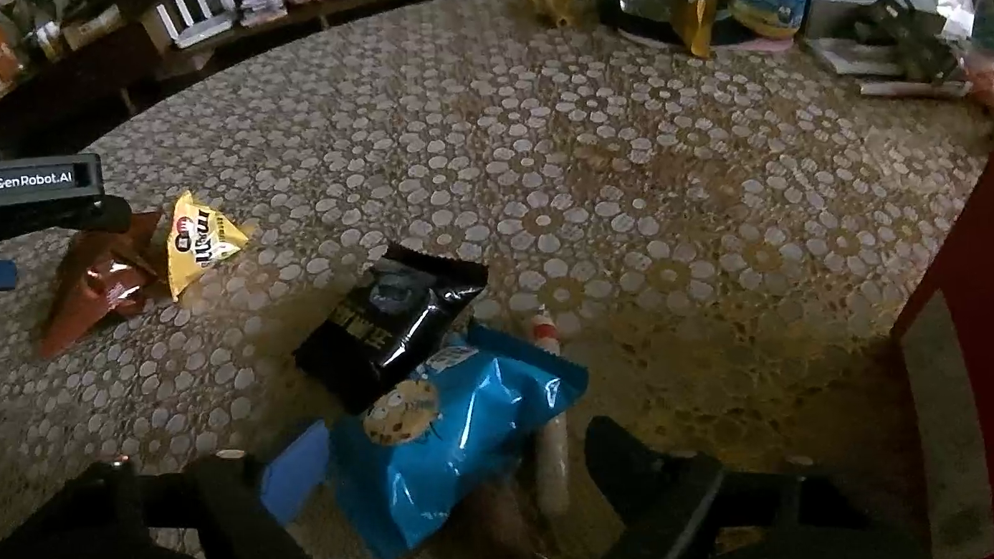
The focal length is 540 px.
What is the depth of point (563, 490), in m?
0.167
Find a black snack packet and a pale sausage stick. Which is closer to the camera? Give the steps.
Black snack packet: at (394, 325), depth ≈ 19.8 cm
Pale sausage stick: at (551, 468), depth ≈ 17.0 cm
Compare the depths: 17.0 < 19.8
Closer to the camera: pale sausage stick
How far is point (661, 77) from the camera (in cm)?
31.0
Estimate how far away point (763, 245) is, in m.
0.218
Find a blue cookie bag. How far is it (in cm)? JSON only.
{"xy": [454, 429], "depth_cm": 15.2}
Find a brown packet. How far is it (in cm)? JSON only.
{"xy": [101, 289], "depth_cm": 23.4}
